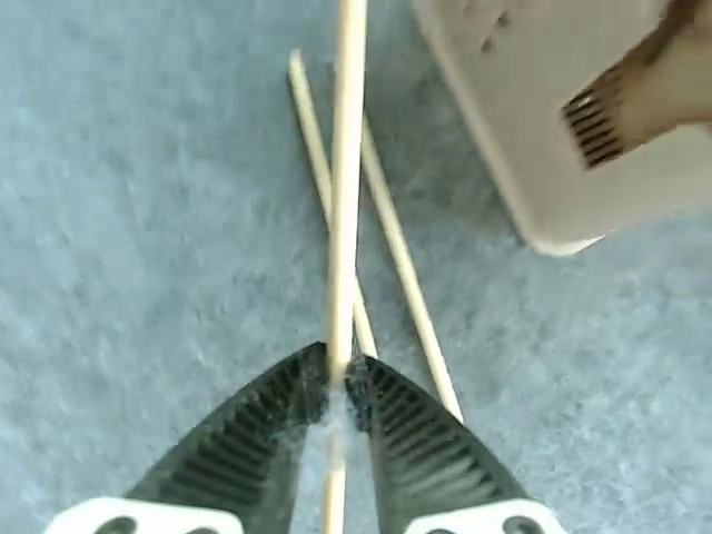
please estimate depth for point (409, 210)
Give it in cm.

21.5 centimeters.

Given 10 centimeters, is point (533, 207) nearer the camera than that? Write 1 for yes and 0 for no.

0

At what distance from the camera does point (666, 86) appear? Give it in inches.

5.0 inches.

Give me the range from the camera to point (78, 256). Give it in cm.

19.7 centimeters.

